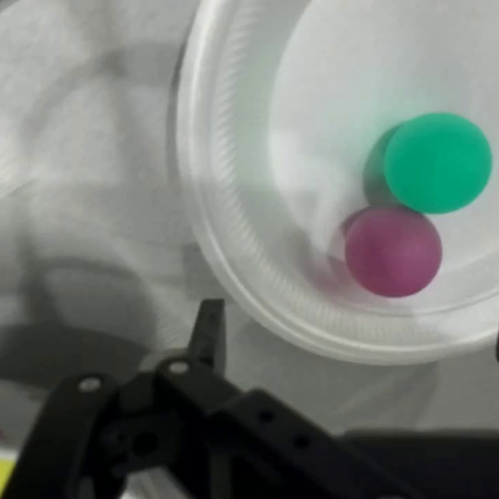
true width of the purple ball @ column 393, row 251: 3.9 cm.
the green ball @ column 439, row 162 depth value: 19.8 cm.
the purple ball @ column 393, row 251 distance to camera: 20.3 cm.
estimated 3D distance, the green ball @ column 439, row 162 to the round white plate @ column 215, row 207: 8.8 cm.
